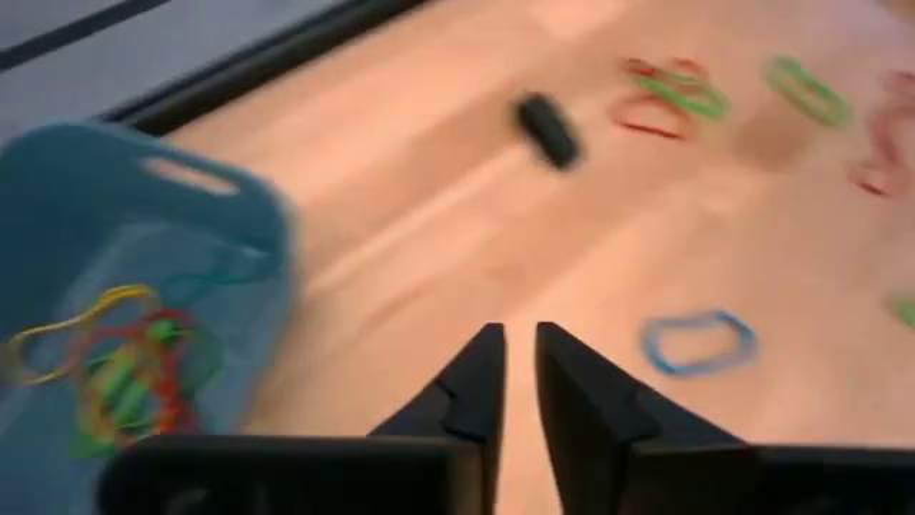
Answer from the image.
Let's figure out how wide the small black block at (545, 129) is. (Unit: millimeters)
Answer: 27 mm
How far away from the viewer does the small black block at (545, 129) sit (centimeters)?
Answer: 32.3 cm
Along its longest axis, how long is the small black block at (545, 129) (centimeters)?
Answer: 5.8 cm
